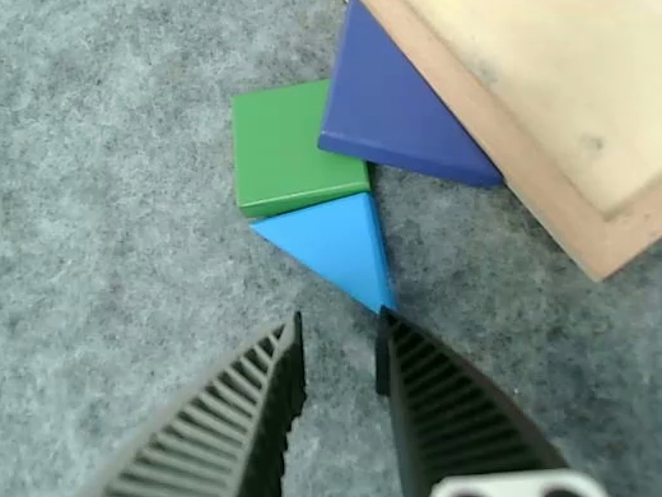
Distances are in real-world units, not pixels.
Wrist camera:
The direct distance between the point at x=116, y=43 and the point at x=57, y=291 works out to 8.2 cm.
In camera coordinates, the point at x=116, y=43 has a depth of 18.8 cm.
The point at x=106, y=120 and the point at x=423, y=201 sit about 10.3 cm from each other.
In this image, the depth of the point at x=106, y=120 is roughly 18.0 cm.
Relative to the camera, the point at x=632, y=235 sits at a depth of 12.3 cm.
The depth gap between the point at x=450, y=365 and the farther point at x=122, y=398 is 5.2 cm.
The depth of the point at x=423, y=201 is 14.3 cm.
